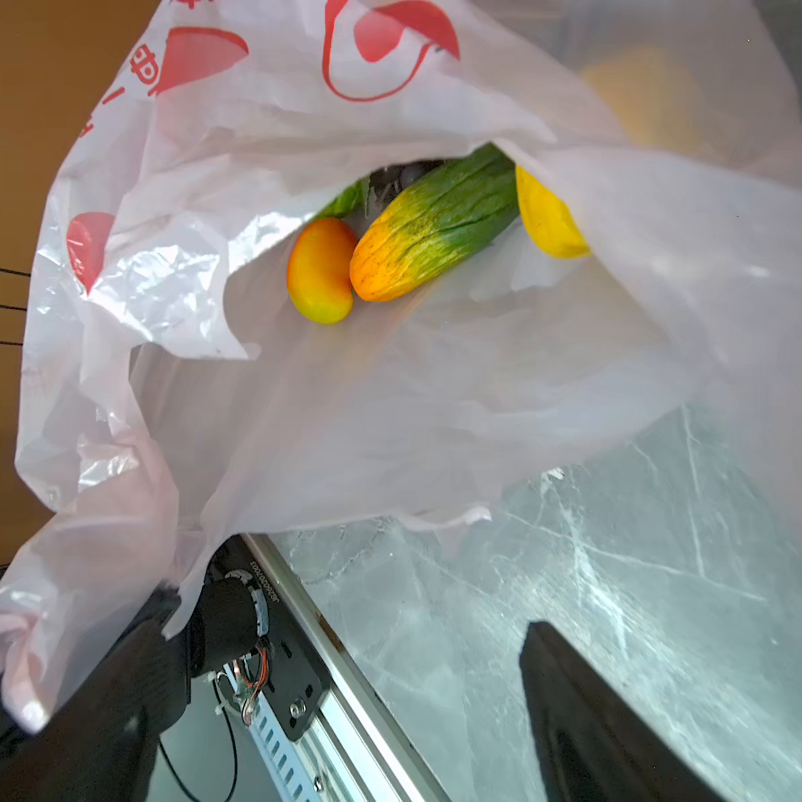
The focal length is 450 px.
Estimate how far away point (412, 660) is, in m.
0.302
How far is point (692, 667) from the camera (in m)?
0.202
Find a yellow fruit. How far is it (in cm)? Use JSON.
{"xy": [319, 285], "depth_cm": 28.8}
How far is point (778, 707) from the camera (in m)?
0.183
